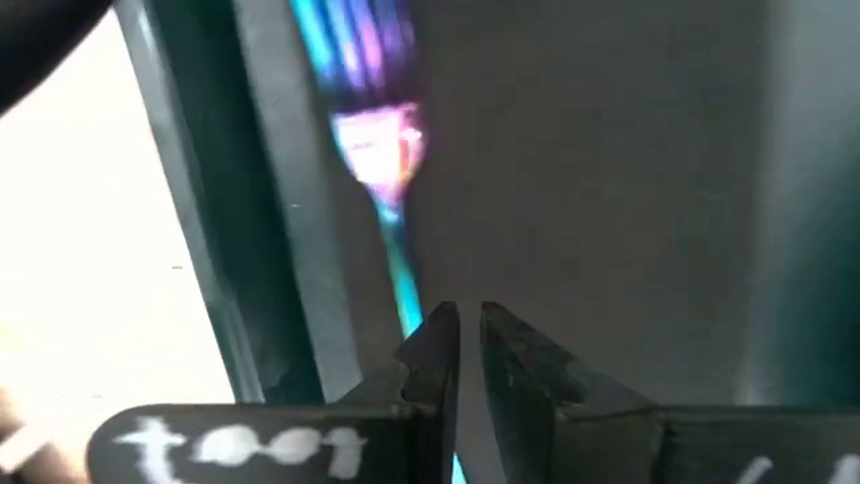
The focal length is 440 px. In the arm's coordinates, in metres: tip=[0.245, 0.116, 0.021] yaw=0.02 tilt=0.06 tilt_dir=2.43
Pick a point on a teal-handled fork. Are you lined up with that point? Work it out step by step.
Teal-handled fork: pixel (383, 162)
Spot straight below the gripper: (470, 278)
Error right in the image ~ -0.025 m
Error up in the image ~ 0.037 m
Image right, in the arm's axes = (cos(yaw), sin(yaw)) = (cos(0.02), sin(0.02)) = (1.000, 0.020)
Image up, in the arm's axes = (-sin(yaw), cos(yaw)) = (-0.020, 1.000)
Move = error right * image right + error up * image up = -0.025 * (1.000, 0.020) + 0.037 * (-0.020, 1.000) = (-0.026, 0.036) m
Target = tip + move = (0.245, 0.116) + (-0.026, 0.036) = (0.219, 0.152) m
Distance to move = sqrt((-0.026)**2 + 0.036**2) = 0.044 m
Lined up (within 0.02 m)? 0.044 >= 0.02, so no
